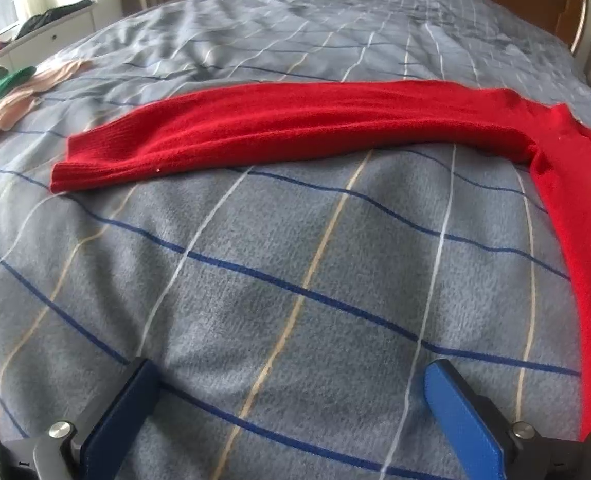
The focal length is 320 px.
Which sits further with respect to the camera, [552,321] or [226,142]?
[226,142]

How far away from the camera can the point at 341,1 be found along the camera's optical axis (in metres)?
0.681

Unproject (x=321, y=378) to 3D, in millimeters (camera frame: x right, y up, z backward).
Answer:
(8, -40, -86)

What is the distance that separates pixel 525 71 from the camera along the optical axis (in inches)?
17.53

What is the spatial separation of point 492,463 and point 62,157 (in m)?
0.251

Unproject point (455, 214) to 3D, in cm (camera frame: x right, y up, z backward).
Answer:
(7.3, 1.3, -13.2)

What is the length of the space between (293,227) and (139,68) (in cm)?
28.1

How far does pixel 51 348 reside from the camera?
8.5 centimetres

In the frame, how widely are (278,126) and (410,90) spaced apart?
0.437ft

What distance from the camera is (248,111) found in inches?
6.99

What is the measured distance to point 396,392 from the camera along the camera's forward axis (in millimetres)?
84

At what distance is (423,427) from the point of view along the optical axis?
0.077 meters

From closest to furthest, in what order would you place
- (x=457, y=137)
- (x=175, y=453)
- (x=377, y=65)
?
1. (x=175, y=453)
2. (x=457, y=137)
3. (x=377, y=65)

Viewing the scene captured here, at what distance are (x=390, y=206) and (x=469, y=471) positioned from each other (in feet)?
0.344

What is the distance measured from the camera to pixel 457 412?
0.070 meters

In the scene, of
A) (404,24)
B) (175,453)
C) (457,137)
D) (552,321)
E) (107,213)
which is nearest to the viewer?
(175,453)

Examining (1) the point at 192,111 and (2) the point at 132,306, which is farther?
(1) the point at 192,111

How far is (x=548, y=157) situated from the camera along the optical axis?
0.177m

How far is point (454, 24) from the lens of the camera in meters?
0.732

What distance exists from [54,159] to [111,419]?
7.01 inches

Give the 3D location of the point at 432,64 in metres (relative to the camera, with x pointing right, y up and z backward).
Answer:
(0.158, 0.208, -0.303)

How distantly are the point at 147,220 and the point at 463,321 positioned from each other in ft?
0.427

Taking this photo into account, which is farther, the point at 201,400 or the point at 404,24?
the point at 404,24
